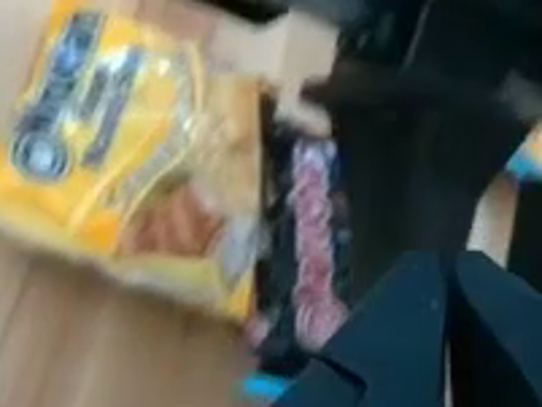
In this photo, of the spot at pixel [74, 41] and the spot at pixel [432, 133], the more distant one is the spot at pixel [74, 41].
Of the spot at pixel [384, 214] and the yellow packet at [125, 146], the one with the larger depth is the yellow packet at [125, 146].
The direct distance between the spot at pixel [432, 133] and the yellow packet at [125, 146] works out to 19.3 centimetres.
Between the spot at pixel [173, 295] and the spot at pixel [400, 324], the more distant from the lens is the spot at pixel [173, 295].
Looking at the spot at pixel [408, 270] and the spot at pixel [257, 55], the camera sits closer to the spot at pixel [408, 270].
The estimated distance from the spot at pixel [400, 324] to the spot at pixel [408, 270] is 1.6 centimetres.
The distance separating the spot at pixel [74, 41] and the spot at pixel [173, 295] is roughly 11.5 centimetres.
